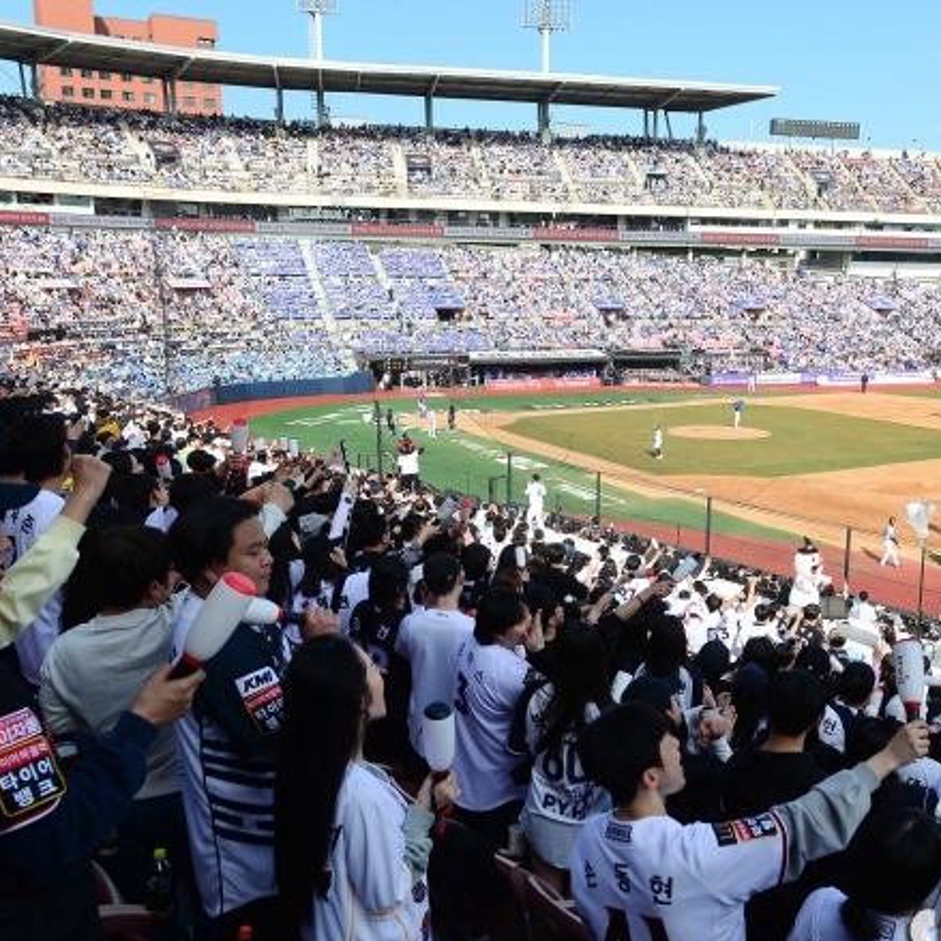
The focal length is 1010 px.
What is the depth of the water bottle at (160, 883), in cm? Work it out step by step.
Opposite edges: (162, 847), (159, 913)
True span ≈ 26.6 cm
Apparent span = √((162 - 159)² + (913 - 847)²) = 66 px
Distance from the camera = focal length · true span / apparent span = 1010 · 26.6 / 66 = 407.1 cm
